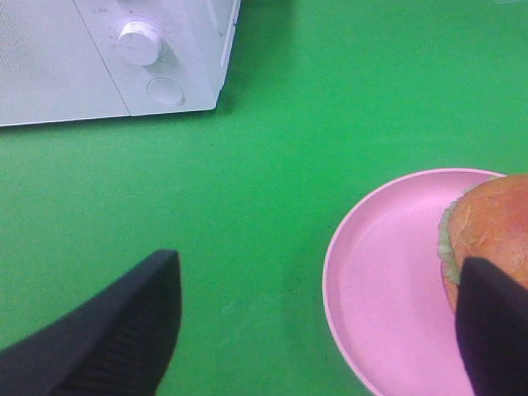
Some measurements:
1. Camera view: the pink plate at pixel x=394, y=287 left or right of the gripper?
Right for the pink plate at pixel x=394, y=287.
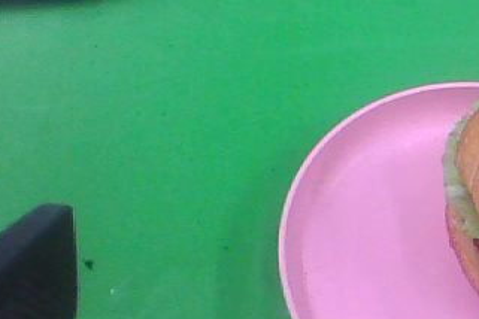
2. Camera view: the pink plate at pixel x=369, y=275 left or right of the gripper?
Right for the pink plate at pixel x=369, y=275.
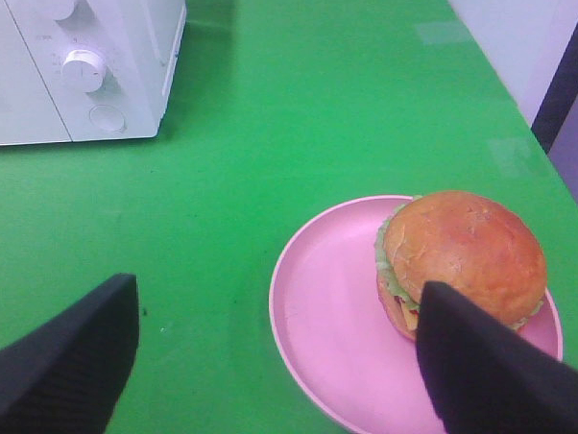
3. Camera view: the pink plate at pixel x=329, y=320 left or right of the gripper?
Right for the pink plate at pixel x=329, y=320.
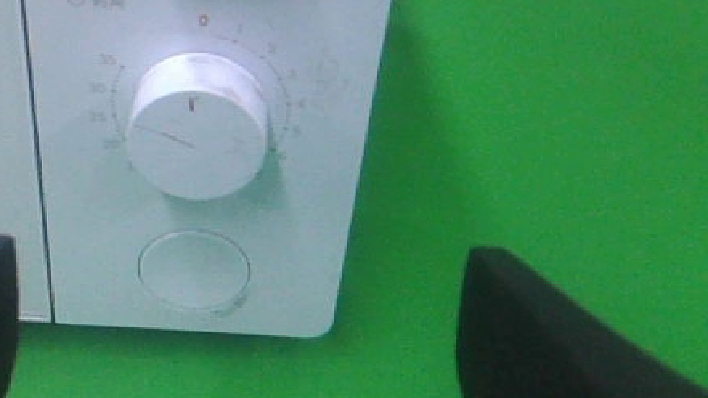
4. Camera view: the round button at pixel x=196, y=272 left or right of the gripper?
Left for the round button at pixel x=196, y=272.
